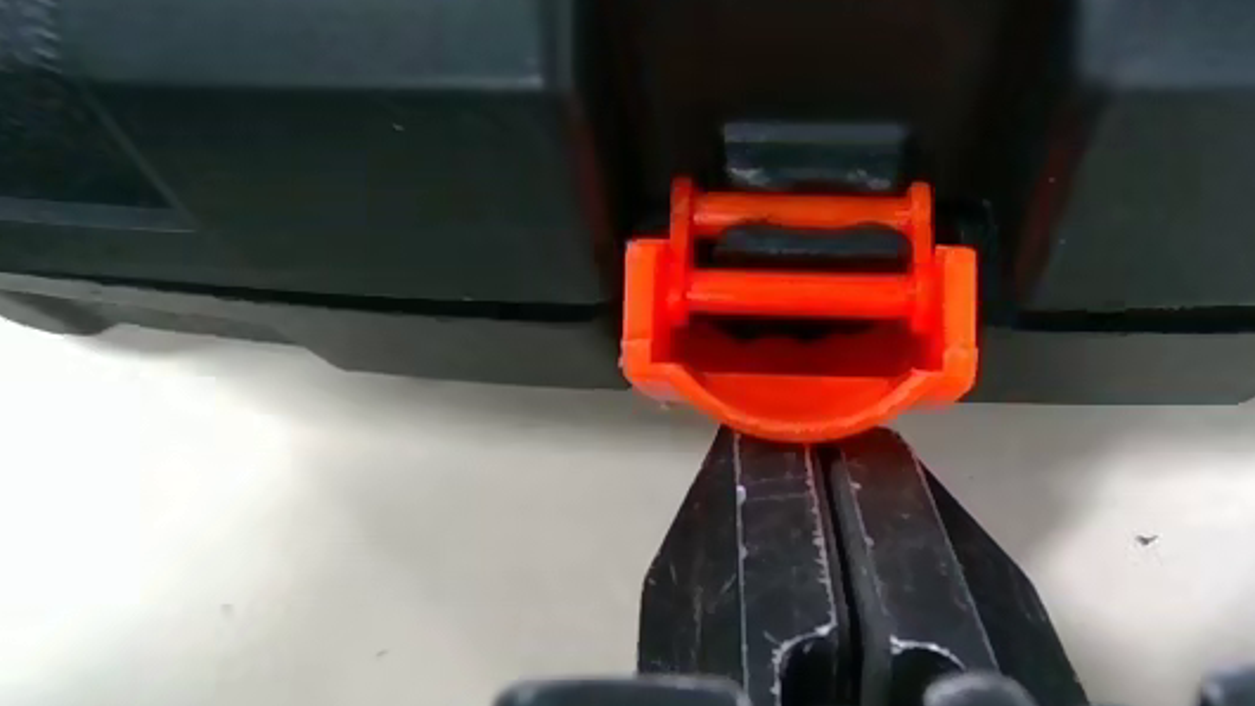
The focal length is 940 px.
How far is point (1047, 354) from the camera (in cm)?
8.6
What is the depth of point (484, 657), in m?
0.11
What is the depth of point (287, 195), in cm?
6.7
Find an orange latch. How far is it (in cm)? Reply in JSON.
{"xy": [884, 344], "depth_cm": 7.6}
